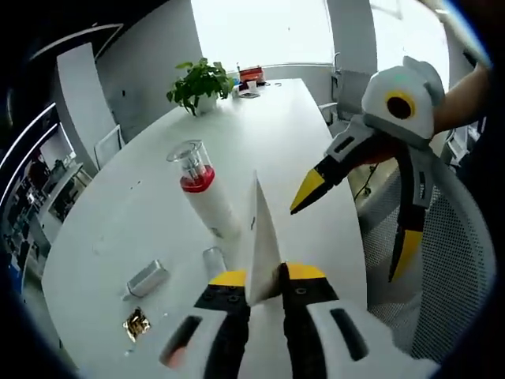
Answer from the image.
range to the tall white squeeze tube ... 19 centimeters
the tall white squeeze tube grasp width ... 4 centimeters
the potted plant distance to camera ... 72 centimeters
